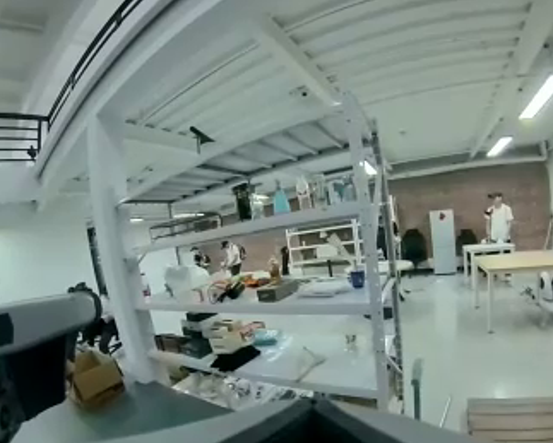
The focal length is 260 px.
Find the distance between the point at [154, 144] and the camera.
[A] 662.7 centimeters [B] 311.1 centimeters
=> B
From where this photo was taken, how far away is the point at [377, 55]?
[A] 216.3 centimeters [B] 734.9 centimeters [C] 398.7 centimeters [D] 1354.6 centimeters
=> A
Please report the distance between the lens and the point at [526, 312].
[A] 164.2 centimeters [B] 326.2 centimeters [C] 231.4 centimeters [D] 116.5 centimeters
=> C
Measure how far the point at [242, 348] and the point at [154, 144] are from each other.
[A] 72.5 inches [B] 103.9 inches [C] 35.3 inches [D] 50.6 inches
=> B
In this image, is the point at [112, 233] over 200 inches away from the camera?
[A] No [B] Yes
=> A
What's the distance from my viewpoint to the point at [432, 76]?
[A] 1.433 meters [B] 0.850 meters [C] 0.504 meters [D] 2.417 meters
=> D
